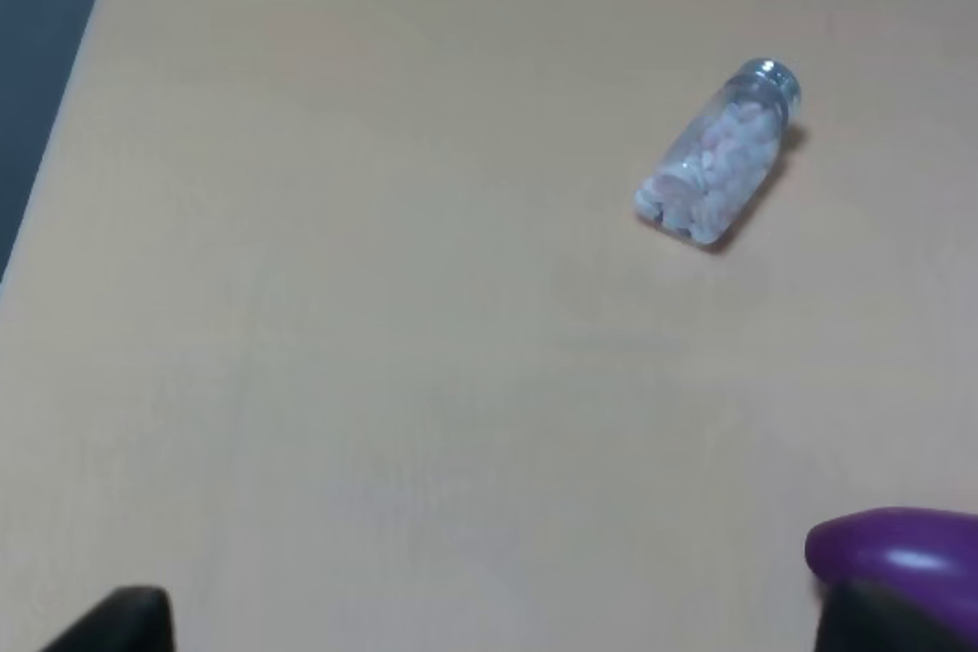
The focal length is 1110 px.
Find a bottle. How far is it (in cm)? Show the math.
Location: (717, 164)
Edges: (667, 231), (786, 69)
Apparent size = sqrt((786 - 667)^2 + (231 - 69)^2) = 201 px
Physical size ≈ 8.0 cm
Distance = focal length * physical size / apparent size = 1110 * 8.0 / 201 = 44.2 cm
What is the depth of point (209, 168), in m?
0.464
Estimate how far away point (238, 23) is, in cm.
52.0
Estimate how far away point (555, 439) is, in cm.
39.0
